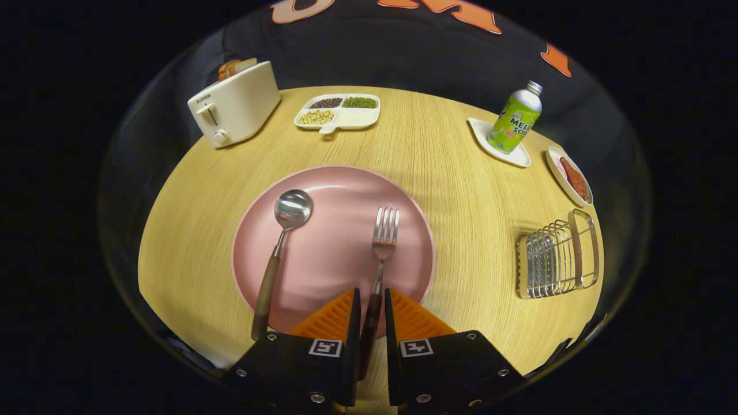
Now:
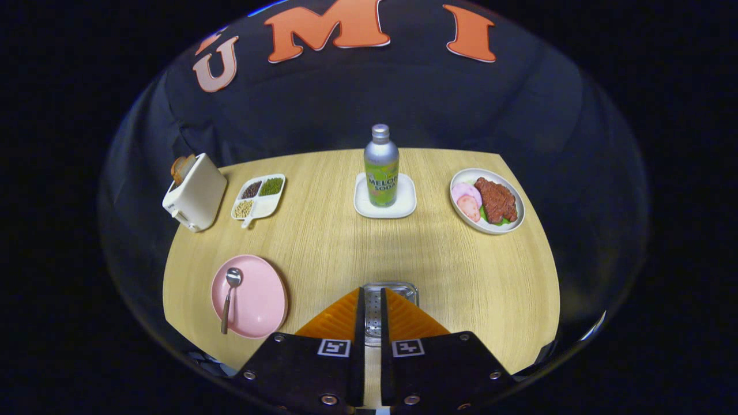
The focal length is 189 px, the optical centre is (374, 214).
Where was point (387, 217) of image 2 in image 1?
[511, 163]
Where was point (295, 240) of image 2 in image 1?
[413, 162]
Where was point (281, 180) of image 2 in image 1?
[373, 100]
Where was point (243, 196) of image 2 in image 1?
[313, 106]
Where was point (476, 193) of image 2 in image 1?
[562, 168]
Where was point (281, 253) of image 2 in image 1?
[393, 173]
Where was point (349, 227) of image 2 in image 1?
[479, 162]
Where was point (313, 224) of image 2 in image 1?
[434, 149]
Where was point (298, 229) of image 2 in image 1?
[414, 150]
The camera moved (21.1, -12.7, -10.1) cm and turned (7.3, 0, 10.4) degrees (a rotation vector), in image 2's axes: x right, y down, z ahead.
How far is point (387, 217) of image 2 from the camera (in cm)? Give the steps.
Match in image 1: (511, 163)
Lens distortion: too large to triangulate
Estimated depth ≈ 38.2 cm
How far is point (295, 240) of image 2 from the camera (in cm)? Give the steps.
Match in image 1: (413, 162)
Lens distortion: too large to triangulate
Estimated depth ≈ 37.5 cm
